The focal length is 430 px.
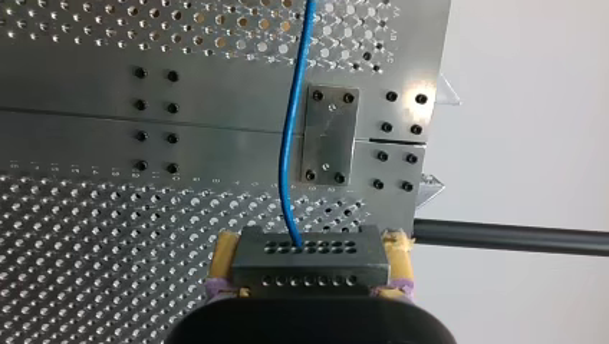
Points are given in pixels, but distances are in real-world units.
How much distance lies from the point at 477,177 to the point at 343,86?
0.19 meters

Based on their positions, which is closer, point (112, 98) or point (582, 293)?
point (112, 98)

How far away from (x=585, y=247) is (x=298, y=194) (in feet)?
1.12

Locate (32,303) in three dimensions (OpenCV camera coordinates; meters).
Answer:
(-0.291, 0.127, 0.461)

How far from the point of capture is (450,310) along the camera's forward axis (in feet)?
1.75

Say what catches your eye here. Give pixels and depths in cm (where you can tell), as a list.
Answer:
- blue cable (286, 144)
- small screwed metal plate (331, 136): 42.9 cm
- dark connector block (309, 271)

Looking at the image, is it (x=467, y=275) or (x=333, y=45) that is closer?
(x=333, y=45)

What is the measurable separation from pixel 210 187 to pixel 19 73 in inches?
8.00

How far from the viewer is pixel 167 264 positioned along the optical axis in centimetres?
45.6

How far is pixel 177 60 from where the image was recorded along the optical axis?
16.03 inches

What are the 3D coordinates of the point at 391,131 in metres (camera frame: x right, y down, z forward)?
(0.086, -0.053, 0.435)

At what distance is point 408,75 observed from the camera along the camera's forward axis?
16.58 inches

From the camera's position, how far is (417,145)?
0.44 m

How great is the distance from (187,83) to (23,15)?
0.16 metres

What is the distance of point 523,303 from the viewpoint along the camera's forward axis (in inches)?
21.08

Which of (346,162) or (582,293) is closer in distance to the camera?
(346,162)

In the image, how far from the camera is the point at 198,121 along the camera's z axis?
421mm

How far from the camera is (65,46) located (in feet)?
1.31
